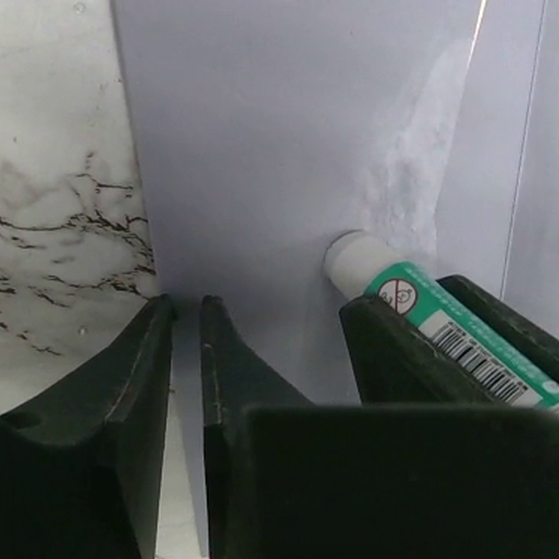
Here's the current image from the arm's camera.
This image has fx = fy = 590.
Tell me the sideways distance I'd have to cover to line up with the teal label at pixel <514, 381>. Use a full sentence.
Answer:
In the left-right direction, the teal label at pixel <514, 381> is displaced from the claw by 2.7 in to the right.
